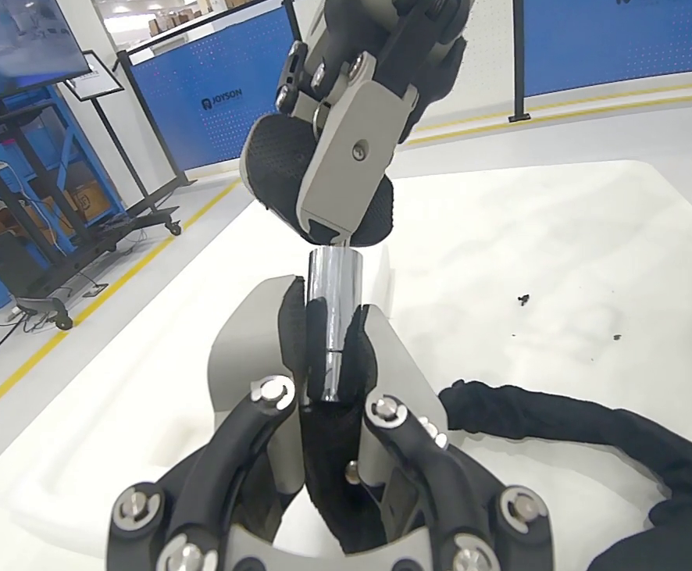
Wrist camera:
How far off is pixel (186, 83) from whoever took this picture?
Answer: About 10.1 feet.
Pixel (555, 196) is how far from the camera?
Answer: About 1.5 feet.
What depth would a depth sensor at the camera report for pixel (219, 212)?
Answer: About 8.7 feet.
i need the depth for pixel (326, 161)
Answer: About 0.4 feet.
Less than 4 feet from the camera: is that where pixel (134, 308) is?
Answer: No.
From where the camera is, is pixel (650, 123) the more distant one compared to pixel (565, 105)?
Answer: No.
